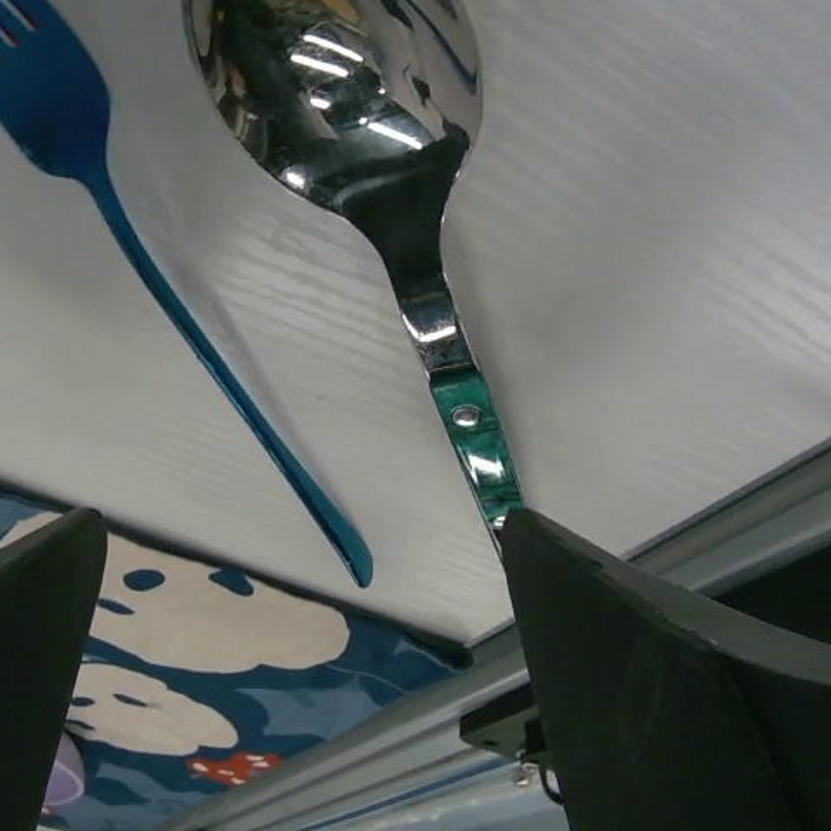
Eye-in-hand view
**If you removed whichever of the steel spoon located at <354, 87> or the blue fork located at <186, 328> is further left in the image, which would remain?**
the steel spoon

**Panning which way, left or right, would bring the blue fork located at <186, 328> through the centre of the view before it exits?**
left

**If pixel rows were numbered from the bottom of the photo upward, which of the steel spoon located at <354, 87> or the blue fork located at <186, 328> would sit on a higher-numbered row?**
the steel spoon

